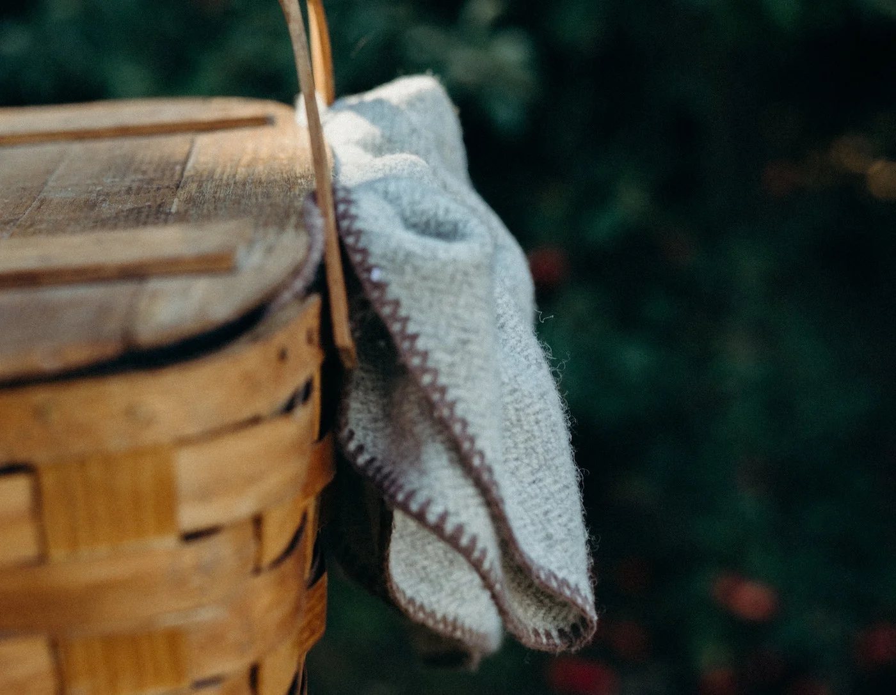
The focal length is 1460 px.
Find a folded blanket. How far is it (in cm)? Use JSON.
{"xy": [450, 390], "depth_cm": 76.0}
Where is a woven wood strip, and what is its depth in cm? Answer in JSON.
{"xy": [248, 468], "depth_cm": 71.1}
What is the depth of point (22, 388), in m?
0.664
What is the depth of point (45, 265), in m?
0.738
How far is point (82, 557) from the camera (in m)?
0.693
